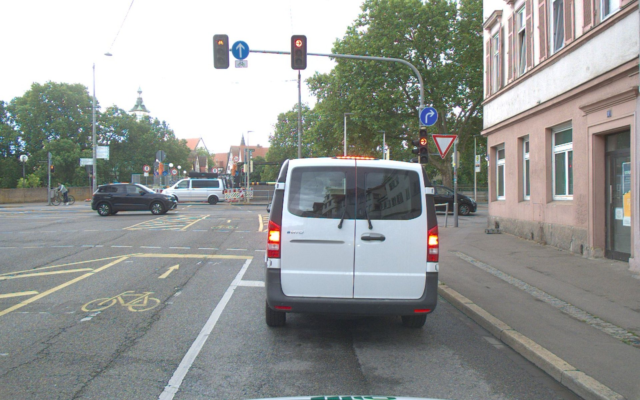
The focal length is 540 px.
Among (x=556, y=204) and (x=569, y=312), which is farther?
(x=556, y=204)

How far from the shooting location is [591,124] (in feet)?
37.7

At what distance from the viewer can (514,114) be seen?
16.5m

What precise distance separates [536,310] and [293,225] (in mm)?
3525

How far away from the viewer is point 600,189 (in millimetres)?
11389

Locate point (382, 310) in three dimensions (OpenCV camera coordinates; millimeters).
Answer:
(575, 1091, 5439)

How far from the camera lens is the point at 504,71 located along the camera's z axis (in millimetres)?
17395

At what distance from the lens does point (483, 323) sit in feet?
21.3

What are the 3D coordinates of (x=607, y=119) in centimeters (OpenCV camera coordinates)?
(572, -150, 1091)

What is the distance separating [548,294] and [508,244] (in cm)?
641

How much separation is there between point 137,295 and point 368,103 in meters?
41.6

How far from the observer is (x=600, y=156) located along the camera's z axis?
37.4 ft

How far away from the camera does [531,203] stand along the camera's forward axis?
49.9 feet

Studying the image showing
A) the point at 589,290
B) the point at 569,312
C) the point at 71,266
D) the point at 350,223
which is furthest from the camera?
the point at 71,266

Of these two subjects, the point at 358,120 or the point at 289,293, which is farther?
the point at 358,120

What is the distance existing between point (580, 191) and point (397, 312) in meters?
8.50

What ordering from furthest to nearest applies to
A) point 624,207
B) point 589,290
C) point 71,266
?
point 624,207
point 71,266
point 589,290

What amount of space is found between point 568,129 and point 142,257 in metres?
10.4

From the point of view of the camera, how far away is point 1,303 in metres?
7.04

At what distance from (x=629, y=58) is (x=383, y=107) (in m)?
32.2

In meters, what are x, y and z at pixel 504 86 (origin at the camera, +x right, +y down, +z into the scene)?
(5.80, -3.40, 17.43)

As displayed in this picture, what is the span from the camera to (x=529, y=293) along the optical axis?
8111 millimetres

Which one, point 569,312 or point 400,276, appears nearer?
point 400,276
